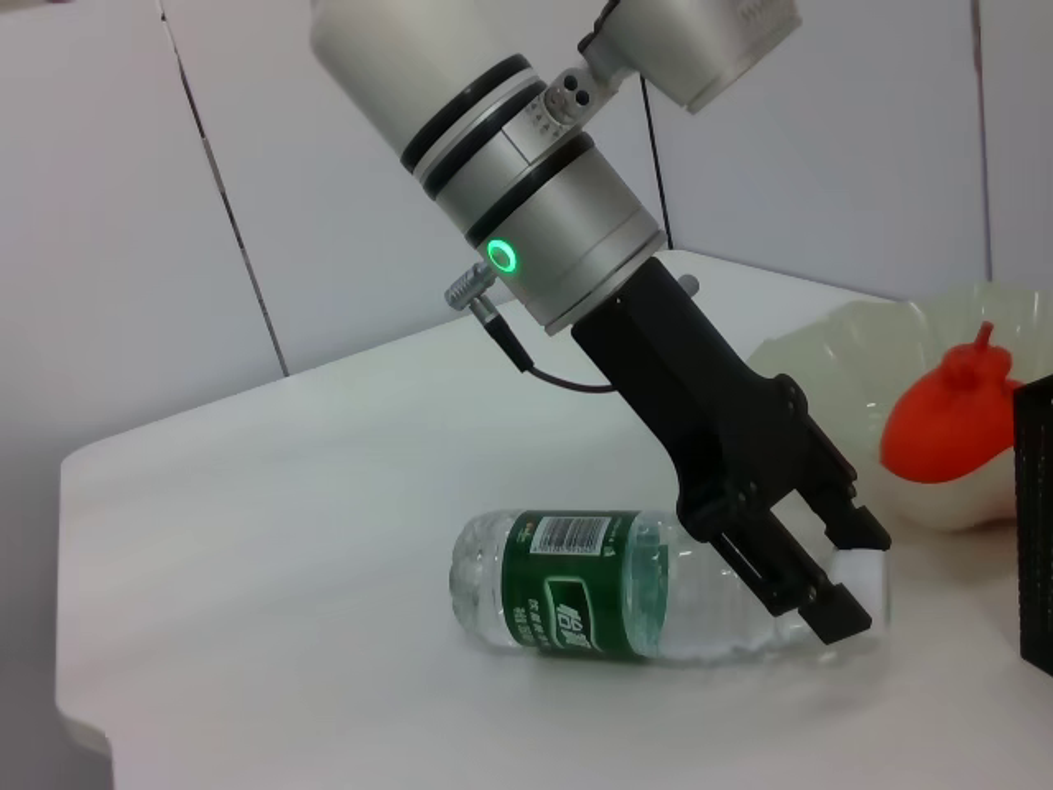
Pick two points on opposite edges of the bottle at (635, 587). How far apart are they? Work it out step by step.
Actual size ≈ 5.9 cm
Edge pixels: (632, 657), (640, 512)
Size in the image = sqrt((640 - 632)^2 + (657 - 512)^2) = 145 px
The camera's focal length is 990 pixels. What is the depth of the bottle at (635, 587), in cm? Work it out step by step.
Depth = focal length * actual size / size in the image = 990 * 5.9 / 145 = 40.3 cm
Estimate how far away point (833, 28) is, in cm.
70.6
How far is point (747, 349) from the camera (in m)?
0.723
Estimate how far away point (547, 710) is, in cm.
41.1
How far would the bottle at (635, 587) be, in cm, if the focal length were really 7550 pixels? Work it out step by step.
Depth = focal length * actual size / size in the image = 7550 * 5.9 / 145 = 307.2 cm
